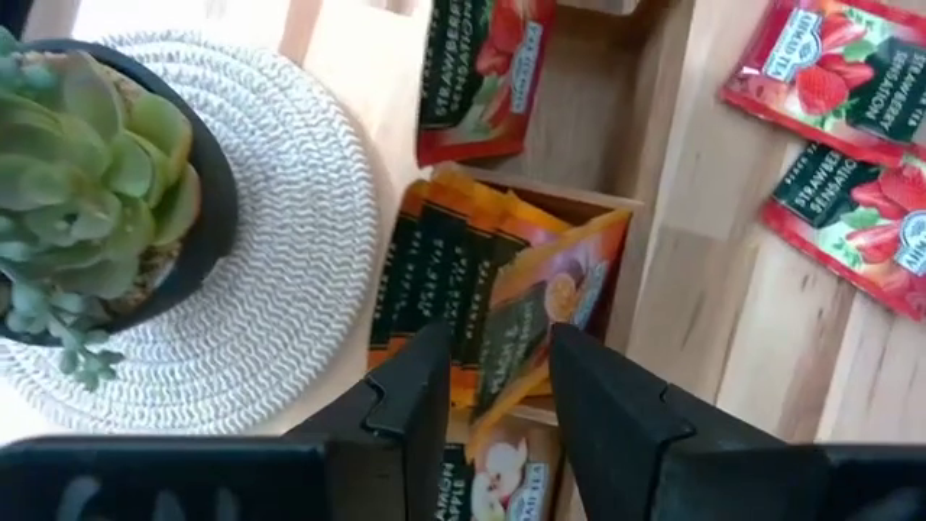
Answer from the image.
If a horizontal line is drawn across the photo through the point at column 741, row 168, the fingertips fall below it.
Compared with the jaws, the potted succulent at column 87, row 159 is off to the left.
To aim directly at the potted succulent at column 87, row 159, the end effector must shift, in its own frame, up.
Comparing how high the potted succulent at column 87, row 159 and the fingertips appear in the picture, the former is higher.
